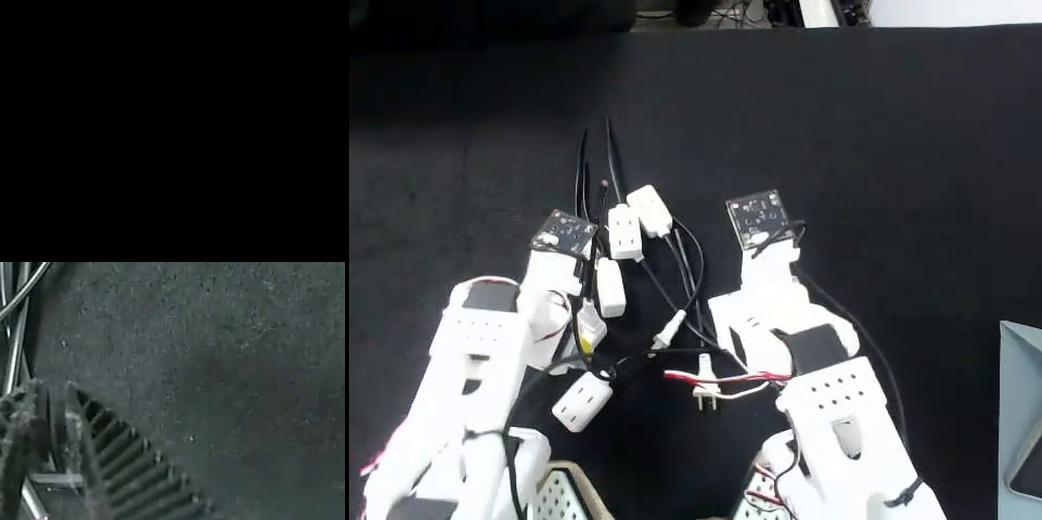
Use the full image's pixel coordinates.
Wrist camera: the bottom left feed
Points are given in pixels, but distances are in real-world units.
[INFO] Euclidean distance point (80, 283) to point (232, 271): 49 millimetres
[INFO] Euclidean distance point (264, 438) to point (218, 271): 55 millimetres
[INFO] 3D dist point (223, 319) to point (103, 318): 39 millimetres
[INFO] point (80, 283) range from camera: 178 millimetres
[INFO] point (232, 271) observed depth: 183 millimetres
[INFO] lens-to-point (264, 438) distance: 186 millimetres
